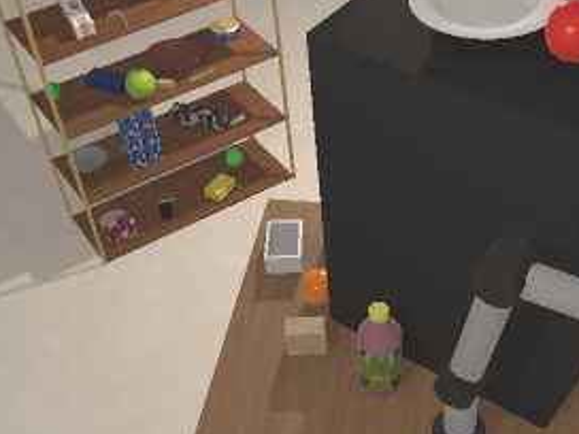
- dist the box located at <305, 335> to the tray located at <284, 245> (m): 0.27
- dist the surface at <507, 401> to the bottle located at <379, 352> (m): 0.22
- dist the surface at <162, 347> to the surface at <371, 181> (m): 1.34
